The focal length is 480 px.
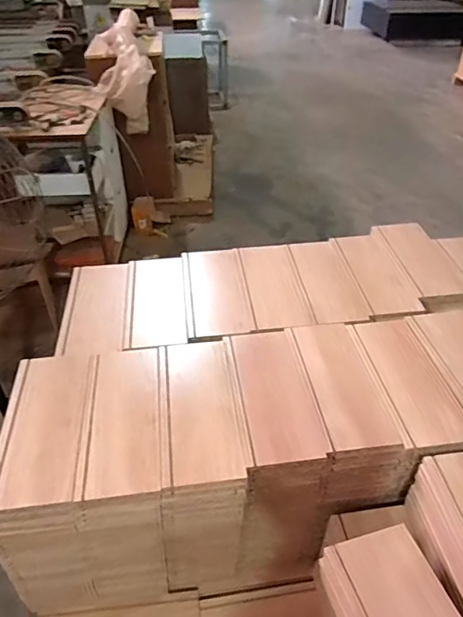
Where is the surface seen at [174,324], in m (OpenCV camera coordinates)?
(-0.115, 0.033, 0.985)

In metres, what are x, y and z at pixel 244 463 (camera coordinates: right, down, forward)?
(0.020, 0.235, 0.736)

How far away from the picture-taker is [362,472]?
78.4 centimetres

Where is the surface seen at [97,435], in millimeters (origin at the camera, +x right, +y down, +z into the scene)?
(-214, 202, 769)

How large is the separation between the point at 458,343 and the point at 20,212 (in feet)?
6.145

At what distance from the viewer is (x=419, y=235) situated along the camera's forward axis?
4.011ft

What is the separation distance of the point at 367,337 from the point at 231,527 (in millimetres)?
433

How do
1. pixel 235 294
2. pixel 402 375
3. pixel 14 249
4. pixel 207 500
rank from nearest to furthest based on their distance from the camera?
pixel 207 500 → pixel 402 375 → pixel 235 294 → pixel 14 249

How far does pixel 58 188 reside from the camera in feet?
7.123

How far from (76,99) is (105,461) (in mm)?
2000

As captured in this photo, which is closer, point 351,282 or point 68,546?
point 68,546

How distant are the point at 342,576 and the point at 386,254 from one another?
2.459ft

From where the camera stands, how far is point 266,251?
46.71 inches

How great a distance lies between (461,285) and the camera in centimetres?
108.5

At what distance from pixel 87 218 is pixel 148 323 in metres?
1.452

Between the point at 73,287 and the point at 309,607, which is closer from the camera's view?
the point at 309,607

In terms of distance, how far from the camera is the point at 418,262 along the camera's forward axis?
1.138 meters

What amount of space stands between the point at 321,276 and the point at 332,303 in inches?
3.48

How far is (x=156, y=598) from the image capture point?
0.902m

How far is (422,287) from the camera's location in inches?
42.67

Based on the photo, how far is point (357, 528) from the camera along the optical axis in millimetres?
789

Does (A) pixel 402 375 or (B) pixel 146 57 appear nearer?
(A) pixel 402 375

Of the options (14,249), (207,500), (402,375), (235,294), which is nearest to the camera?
(207,500)
